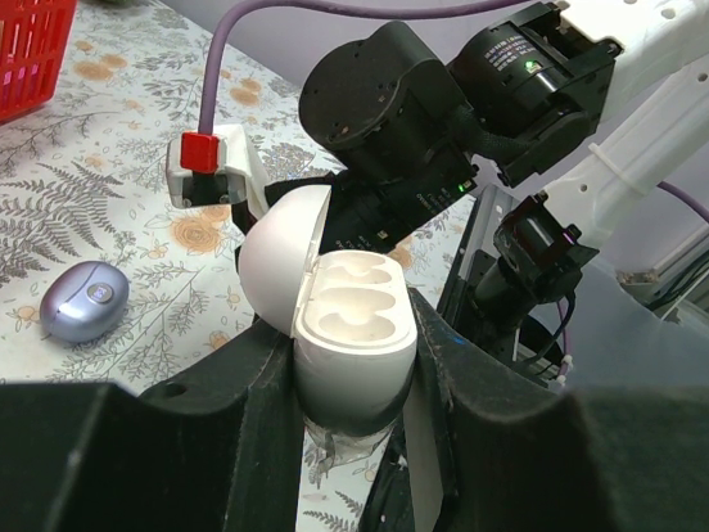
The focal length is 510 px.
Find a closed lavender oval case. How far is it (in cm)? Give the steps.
Pixel: (84, 303)
Edges: (61, 341), (107, 264)
Size in the image = sqrt((107 - 61)^2 + (341 - 264)^2) = 90 px
Physical size: about 6.1 cm
Distance = focal length * physical size / size in the image = 510 * 6.1 / 90 = 34.6 cm
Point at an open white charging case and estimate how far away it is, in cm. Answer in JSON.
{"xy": [351, 328], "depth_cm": 9.5}
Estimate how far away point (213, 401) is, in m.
0.068
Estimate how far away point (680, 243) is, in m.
0.732
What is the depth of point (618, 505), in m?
0.030
